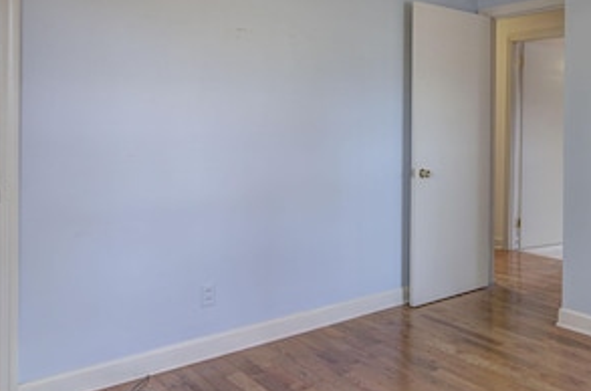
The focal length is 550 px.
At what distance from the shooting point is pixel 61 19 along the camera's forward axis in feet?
8.54

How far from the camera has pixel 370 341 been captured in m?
3.20

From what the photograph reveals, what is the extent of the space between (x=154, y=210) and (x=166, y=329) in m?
0.60

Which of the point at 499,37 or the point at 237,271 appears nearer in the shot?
the point at 237,271

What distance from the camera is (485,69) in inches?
153

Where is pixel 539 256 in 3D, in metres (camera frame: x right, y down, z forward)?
(2.33, 0.59, 4.99)

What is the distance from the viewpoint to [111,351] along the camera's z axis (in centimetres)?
290

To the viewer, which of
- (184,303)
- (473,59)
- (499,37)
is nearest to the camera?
(184,303)

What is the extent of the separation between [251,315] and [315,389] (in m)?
0.68

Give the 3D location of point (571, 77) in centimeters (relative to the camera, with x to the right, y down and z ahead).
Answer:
(164, -70, 298)

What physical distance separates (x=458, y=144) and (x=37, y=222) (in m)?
2.54

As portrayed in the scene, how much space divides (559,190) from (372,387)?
3.81 metres

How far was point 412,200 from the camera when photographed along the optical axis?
12.0 feet

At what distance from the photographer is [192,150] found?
2974mm

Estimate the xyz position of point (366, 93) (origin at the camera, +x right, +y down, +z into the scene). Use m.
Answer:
(0.47, -0.67, 3.52)

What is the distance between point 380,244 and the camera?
3.69 m

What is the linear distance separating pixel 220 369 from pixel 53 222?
3.45 feet

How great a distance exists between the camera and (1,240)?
102 inches

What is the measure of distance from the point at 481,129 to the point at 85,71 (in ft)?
8.51

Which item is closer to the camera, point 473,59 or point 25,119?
point 25,119

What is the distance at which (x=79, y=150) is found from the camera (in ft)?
8.89

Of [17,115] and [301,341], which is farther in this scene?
[301,341]

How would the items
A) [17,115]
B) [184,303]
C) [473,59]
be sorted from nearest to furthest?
[17,115]
[184,303]
[473,59]
